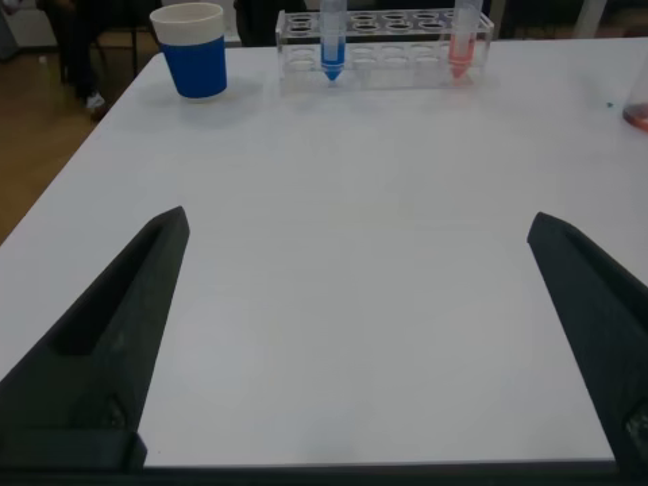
Is the gap between the camera and pixel [432, 393] smaller than 140 millimeters?
Nope

What distance is there between the cup located at [195, 49] and pixel [432, 393] in millimeters?
Approx. 407 millimeters

i need the depth for pixel [579, 29]
Use millimeters.
Approx. 1691 millimeters

Report the point-to-point distance between pixel [485, 247] and pixel [269, 398]. Use millimeters.
Approx. 187 millimeters

the cup located at [195, 49] or pixel [269, 398] nearer to camera
Pixel [269, 398]

